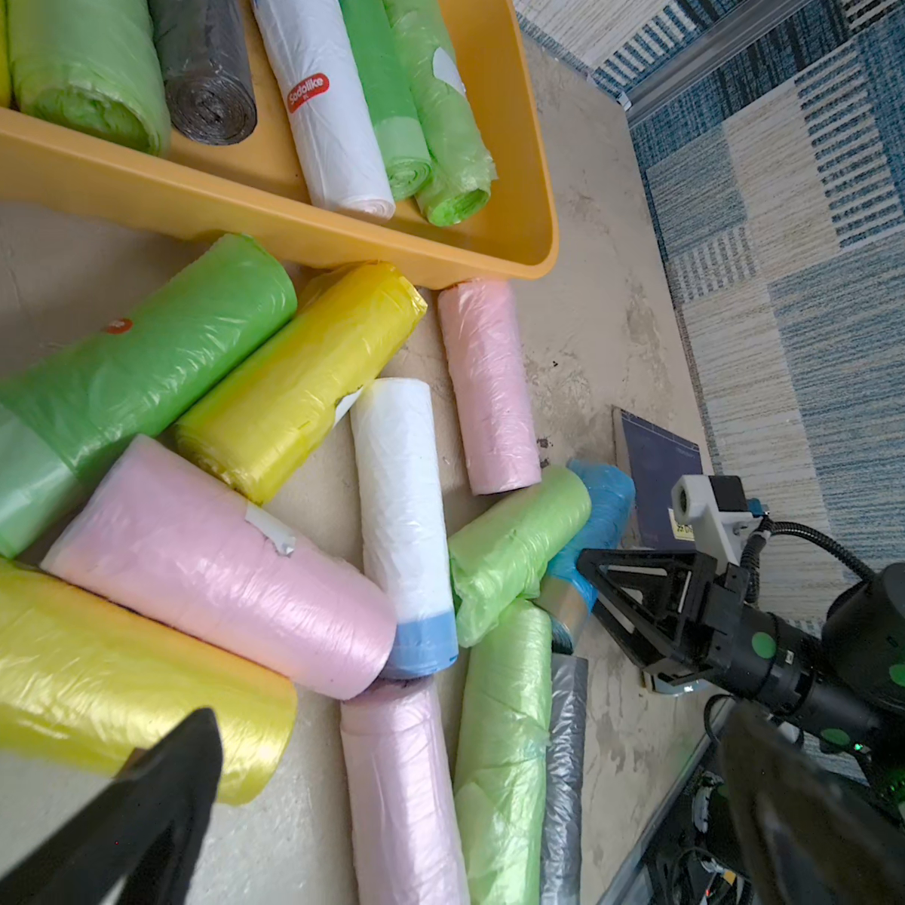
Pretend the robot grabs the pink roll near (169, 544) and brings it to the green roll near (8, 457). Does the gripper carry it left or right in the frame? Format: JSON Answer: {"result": "left"}
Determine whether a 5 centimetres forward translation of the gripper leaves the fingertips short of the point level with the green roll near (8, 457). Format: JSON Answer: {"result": true}
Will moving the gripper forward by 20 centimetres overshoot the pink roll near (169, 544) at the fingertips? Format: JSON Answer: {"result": true}
